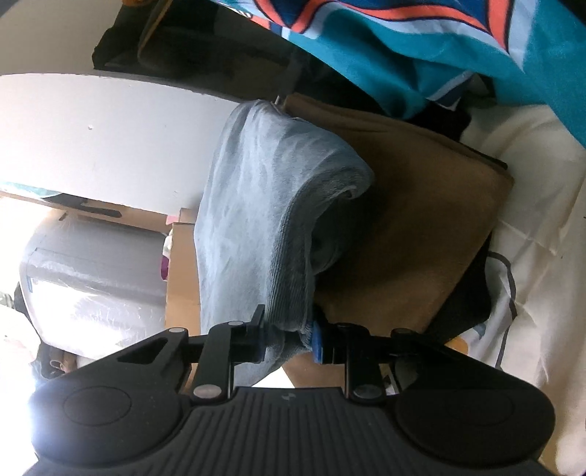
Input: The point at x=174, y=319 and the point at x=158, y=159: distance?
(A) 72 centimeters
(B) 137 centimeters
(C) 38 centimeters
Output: (C)
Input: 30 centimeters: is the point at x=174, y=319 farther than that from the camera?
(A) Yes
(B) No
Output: (A)
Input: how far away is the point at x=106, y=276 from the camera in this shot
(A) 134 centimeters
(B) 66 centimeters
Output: (B)
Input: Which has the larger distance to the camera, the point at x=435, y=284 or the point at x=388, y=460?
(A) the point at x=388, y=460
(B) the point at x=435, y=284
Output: (B)
